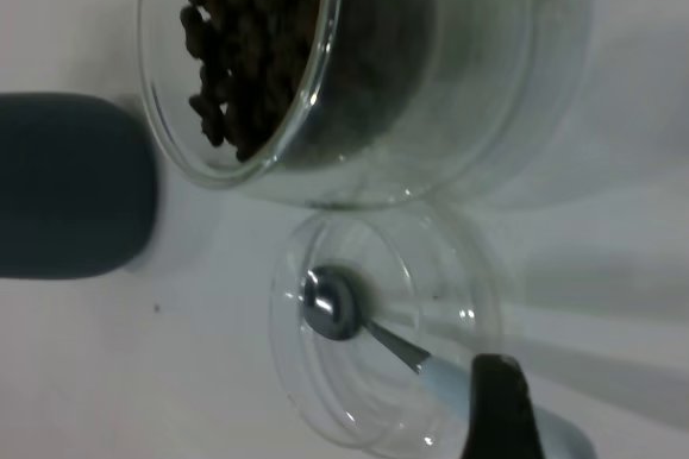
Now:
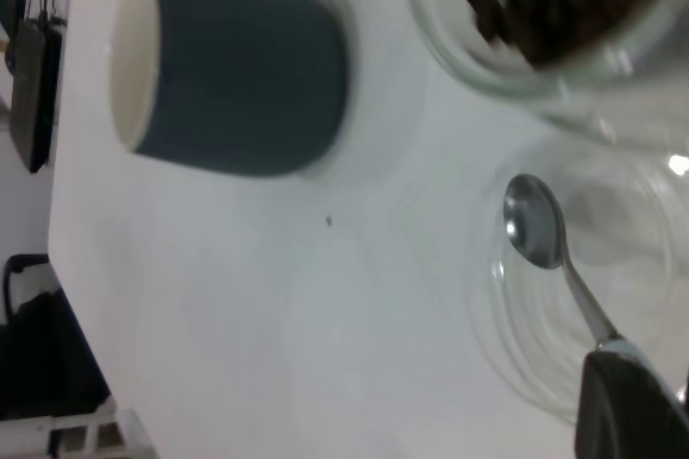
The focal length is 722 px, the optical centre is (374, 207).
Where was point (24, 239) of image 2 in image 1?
out of view
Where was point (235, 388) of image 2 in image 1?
out of view
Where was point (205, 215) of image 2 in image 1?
[44, 324]
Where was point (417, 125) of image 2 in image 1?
[218, 210]
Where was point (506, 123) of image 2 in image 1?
[285, 199]
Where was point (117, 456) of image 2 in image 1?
out of view
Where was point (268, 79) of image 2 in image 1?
[75, 186]
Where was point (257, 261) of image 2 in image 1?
[98, 359]
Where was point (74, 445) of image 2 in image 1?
out of view
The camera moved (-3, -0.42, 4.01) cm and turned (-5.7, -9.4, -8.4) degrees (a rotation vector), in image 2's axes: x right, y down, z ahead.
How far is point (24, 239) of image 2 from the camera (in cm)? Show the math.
In image 1: out of view, so can't triangulate
Depth ≈ 283.3 cm
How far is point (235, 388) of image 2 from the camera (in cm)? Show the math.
In image 1: out of view, so can't triangulate
Depth ≈ 43.6 cm
